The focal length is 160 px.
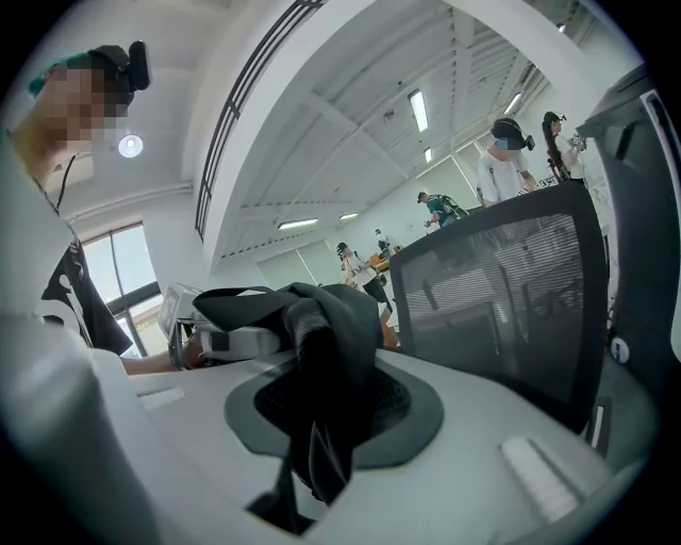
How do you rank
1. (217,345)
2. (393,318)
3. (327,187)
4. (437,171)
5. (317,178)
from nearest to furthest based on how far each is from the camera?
(217,345) < (393,318) < (317,178) < (327,187) < (437,171)

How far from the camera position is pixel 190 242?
122.46 inches

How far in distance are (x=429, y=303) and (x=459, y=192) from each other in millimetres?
5945

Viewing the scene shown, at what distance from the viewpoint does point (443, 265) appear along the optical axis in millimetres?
339

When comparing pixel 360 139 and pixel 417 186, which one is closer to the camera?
pixel 360 139

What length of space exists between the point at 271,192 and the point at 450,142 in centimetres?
500.0

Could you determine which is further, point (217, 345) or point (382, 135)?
point (382, 135)

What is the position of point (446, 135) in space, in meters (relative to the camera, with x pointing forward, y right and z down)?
(3.101, 2.913, -3.562)

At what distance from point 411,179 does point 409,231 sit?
1.772 m

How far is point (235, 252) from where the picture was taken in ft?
12.415

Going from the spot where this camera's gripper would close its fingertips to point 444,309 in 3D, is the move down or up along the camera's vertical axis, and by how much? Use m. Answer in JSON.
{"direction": "down", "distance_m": 0.045}

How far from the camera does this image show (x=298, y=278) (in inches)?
204.22

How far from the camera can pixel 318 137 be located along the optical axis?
1817mm

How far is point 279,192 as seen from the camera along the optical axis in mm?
2563

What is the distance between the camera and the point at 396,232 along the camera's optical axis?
17.066 ft

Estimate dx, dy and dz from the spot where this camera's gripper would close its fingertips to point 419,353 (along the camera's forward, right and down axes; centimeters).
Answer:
(29.1, 23.9, 18.9)

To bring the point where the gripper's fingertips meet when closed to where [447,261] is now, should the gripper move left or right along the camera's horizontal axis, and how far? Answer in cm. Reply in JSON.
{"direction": "right", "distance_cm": 25.9}

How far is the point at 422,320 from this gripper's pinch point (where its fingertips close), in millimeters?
384

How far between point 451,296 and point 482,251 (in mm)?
122

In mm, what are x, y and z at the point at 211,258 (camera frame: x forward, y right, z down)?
(2752, -2526, -209)

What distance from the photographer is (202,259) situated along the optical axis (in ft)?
10.633

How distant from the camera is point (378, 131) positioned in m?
2.207

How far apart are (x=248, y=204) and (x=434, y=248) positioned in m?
2.819

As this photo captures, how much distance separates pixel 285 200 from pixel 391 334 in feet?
9.547

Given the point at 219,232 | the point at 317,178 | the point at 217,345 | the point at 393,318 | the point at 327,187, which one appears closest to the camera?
the point at 217,345

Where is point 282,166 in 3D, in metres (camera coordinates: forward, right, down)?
(2.011, -0.781, -1.450)

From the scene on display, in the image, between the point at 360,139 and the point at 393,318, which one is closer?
the point at 393,318
